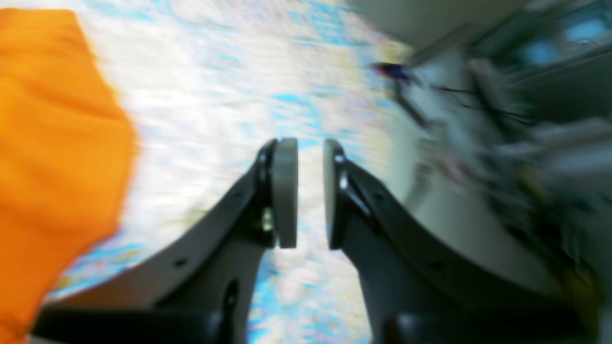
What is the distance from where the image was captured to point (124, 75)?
0.257 meters

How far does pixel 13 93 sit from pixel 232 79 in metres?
0.200

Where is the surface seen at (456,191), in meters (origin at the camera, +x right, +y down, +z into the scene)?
(0.406, 0.049, 0.700)

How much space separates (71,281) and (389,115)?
558 millimetres

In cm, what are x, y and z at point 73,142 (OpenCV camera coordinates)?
(-19.4, -2.6, 21.7)

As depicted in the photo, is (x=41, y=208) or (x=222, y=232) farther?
(x=41, y=208)

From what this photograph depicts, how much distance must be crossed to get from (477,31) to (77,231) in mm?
709

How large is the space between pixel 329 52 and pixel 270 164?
44.9cm

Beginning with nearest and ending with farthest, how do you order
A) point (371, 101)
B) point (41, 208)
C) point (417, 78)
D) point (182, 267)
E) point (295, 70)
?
point (182, 267), point (41, 208), point (295, 70), point (371, 101), point (417, 78)

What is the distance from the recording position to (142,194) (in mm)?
242

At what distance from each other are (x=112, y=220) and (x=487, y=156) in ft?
3.568

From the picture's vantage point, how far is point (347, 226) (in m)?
0.093

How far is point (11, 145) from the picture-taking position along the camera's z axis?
193mm

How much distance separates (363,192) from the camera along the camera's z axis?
0.084 m

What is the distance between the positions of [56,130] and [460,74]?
109.9 centimetres

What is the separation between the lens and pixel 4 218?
0.183m

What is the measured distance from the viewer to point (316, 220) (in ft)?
1.204

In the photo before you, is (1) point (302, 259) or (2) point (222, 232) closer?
(2) point (222, 232)

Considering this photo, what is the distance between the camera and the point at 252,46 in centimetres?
36.9

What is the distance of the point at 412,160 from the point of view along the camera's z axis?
586 mm

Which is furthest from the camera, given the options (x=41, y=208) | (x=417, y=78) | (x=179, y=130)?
(x=417, y=78)

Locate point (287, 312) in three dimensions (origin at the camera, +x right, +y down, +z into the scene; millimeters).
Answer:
(-22, 163, 306)

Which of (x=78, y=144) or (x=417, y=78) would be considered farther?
(x=417, y=78)
